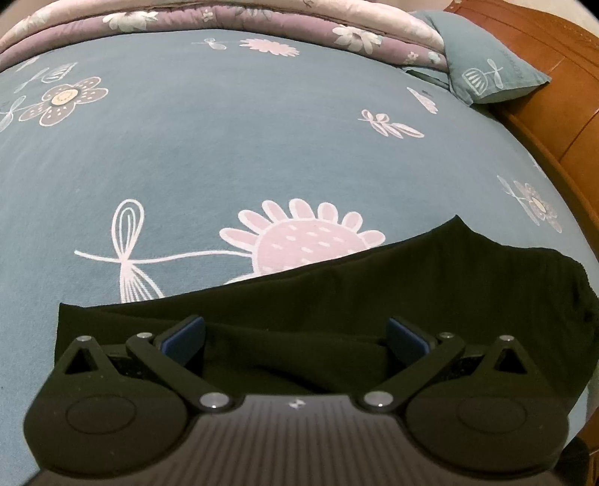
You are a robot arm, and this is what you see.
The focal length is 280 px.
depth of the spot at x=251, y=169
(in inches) Approx. 10.3 in
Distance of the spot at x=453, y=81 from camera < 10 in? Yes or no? No
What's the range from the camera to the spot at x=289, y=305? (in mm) Approx. 180 mm
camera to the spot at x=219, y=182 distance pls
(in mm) Approx. 240 mm
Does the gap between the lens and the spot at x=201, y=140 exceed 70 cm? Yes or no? No
